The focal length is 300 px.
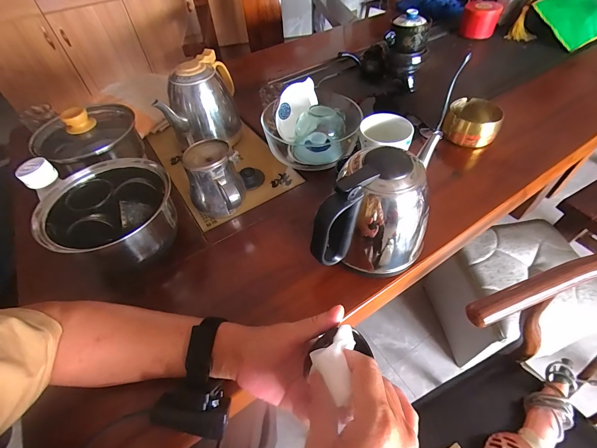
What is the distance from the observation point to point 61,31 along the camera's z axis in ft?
5.17

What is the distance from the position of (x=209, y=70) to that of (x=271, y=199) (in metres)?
0.27

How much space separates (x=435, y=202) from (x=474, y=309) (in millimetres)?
181

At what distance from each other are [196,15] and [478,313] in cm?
191.2

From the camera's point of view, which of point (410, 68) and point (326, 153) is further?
point (410, 68)

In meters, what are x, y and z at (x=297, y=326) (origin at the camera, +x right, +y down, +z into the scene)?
(-0.001, 0.098, 0.288)

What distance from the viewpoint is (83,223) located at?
364 mm

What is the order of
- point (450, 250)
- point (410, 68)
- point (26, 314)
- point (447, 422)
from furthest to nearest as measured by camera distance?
point (410, 68), point (447, 422), point (450, 250), point (26, 314)

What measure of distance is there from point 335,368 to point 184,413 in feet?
0.53

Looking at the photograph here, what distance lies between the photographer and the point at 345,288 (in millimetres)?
395

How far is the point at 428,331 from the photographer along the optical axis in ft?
3.43

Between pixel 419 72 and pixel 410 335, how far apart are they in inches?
32.72

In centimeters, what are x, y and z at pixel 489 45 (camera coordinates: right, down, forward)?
(60.5, -56.6, 94.8)

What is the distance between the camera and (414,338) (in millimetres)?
1026

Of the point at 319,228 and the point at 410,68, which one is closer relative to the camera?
the point at 319,228

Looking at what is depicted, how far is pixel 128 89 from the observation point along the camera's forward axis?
2.359ft

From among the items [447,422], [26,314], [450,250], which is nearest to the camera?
[26,314]

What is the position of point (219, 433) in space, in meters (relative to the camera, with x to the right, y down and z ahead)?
(-0.075, 0.197, 0.282)

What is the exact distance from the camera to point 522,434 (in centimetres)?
44.7

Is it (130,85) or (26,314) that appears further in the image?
(130,85)

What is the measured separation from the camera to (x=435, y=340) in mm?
1029

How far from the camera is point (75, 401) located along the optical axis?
334 mm

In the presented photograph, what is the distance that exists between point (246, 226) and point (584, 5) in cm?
120.5
